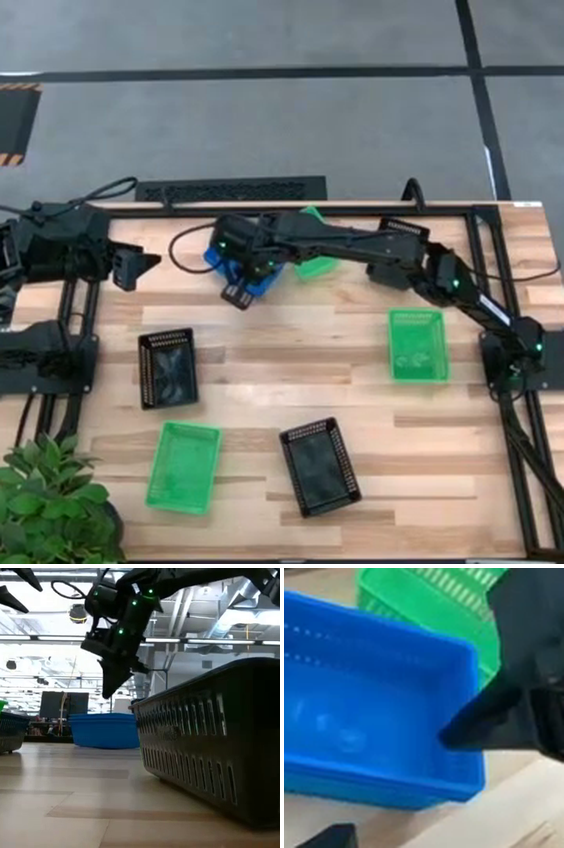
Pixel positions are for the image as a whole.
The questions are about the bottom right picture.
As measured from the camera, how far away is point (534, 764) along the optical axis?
1.671 feet

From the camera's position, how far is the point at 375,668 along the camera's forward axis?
443 mm

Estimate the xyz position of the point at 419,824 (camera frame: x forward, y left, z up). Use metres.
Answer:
(0.436, 0.003, -0.082)

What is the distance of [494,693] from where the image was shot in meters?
0.31

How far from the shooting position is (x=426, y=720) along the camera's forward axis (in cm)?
46.2

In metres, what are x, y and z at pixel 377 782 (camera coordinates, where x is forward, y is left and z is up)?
(0.366, 0.027, -0.044)

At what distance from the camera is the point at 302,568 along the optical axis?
1.660 feet

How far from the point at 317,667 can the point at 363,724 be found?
5.1cm

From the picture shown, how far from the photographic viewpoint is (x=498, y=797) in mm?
477

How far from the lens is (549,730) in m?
0.28

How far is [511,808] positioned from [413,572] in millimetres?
214

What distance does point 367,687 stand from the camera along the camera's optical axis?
453 millimetres

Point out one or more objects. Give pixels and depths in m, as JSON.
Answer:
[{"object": "blue basket", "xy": [351, 708], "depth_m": 0.442}, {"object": "green basket", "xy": [436, 568], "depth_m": 0.526}]
